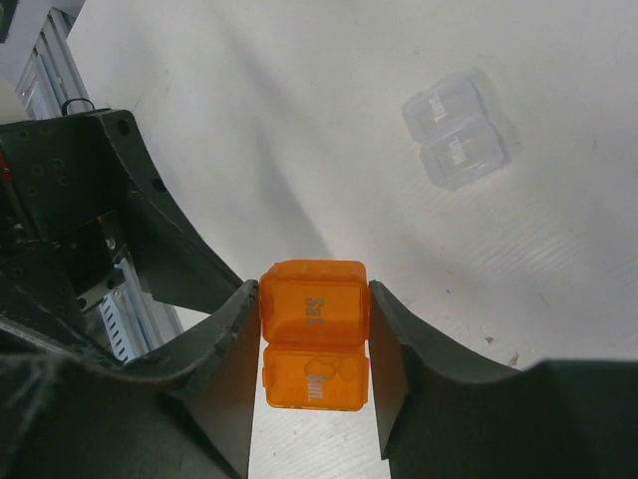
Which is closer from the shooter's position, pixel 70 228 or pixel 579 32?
pixel 70 228

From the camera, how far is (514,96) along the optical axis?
219 millimetres

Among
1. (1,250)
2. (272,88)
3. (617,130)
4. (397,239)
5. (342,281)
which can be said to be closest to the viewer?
(342,281)

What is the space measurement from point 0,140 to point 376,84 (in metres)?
0.213

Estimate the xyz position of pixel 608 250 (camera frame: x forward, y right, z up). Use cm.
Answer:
(19.3, 14.5, -0.4)

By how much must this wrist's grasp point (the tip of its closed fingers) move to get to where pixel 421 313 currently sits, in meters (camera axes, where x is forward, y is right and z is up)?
(0.094, 0.065, -0.027)

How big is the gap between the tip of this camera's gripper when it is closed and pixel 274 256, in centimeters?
16.5

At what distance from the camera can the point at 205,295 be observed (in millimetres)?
200

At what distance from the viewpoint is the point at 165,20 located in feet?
1.328

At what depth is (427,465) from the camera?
0.239ft

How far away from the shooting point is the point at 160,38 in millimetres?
408

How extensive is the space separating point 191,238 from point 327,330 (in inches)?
3.55

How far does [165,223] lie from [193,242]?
17 mm

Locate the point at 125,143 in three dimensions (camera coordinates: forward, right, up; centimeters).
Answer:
(19.0, -9.6, 4.9)

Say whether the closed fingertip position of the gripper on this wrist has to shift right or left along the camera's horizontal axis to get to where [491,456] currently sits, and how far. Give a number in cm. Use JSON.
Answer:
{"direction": "right", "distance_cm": 2.4}

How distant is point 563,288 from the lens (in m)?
0.202

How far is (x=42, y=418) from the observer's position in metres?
0.033

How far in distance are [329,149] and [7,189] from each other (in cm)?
19.2

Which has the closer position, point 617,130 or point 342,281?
point 342,281

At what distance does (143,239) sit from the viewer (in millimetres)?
200

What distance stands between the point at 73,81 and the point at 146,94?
181 millimetres

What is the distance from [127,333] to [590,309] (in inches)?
16.68

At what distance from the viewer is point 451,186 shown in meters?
0.236

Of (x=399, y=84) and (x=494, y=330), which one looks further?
(x=399, y=84)

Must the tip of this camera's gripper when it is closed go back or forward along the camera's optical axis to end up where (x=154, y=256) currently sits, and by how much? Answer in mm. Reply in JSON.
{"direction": "forward", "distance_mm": 52}

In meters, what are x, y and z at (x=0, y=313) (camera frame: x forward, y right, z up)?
(0.126, -0.105, -0.024)

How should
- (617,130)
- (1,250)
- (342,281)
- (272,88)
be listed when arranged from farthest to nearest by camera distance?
(272,88)
(617,130)
(1,250)
(342,281)
